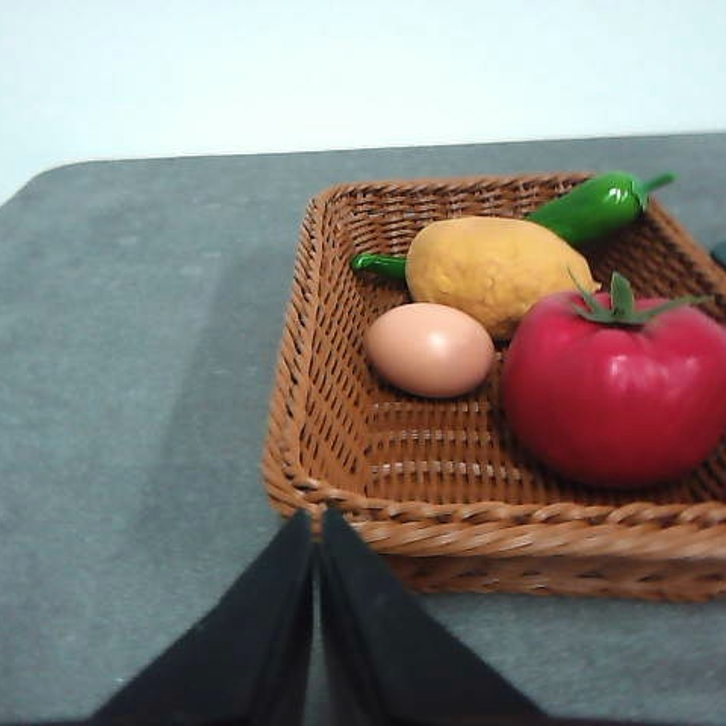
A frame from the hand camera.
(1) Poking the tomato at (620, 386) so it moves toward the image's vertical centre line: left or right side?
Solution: Right.
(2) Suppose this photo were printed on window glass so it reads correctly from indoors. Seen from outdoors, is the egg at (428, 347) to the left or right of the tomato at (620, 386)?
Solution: Right.
